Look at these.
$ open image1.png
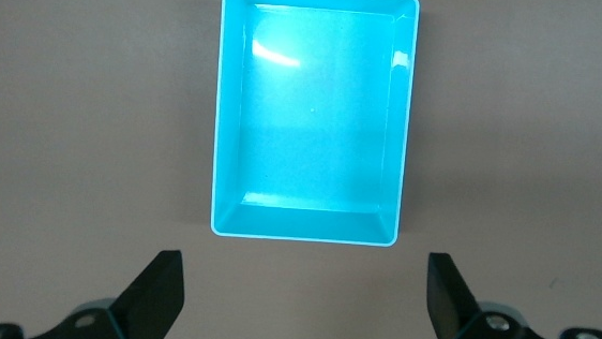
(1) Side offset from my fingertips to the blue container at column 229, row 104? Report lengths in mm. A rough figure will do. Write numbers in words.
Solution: One hundred twenty-eight millimetres left.
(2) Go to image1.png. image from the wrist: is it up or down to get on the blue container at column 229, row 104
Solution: Up.
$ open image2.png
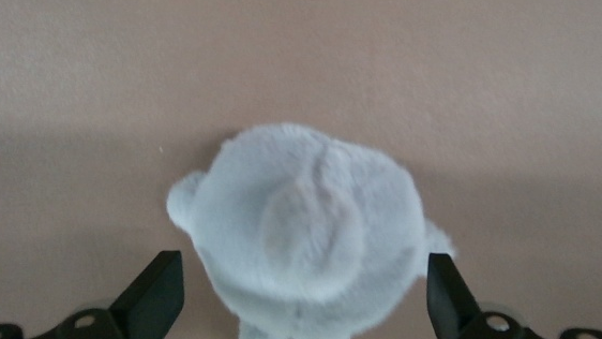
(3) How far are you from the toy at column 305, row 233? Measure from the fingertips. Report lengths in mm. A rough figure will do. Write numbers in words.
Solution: Seventeen millimetres.
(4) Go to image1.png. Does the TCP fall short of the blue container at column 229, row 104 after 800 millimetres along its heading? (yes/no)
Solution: No.
